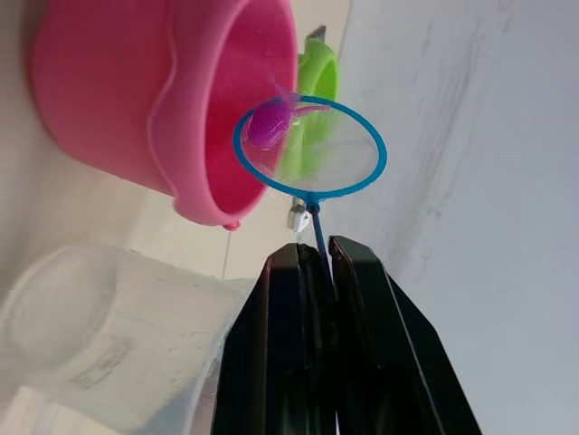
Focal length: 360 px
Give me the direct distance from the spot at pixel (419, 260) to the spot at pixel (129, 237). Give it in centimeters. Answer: 53.3 centimeters
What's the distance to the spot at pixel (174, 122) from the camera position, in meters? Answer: 0.118 meters
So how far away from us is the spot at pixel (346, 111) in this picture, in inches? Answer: 7.1 inches
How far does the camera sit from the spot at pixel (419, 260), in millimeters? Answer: 627 millimeters
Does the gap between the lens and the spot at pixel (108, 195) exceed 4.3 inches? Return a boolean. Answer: true
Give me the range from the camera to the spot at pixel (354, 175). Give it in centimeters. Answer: 15.6 centimeters
